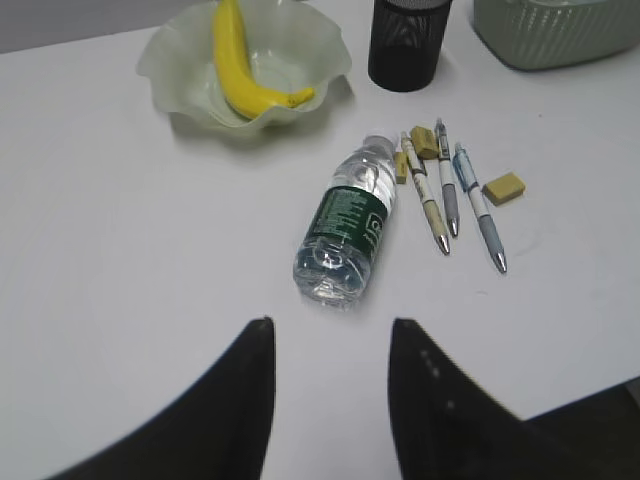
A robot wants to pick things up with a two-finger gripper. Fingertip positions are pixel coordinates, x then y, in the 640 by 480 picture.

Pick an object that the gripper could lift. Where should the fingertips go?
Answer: [[317, 190], [404, 214]]

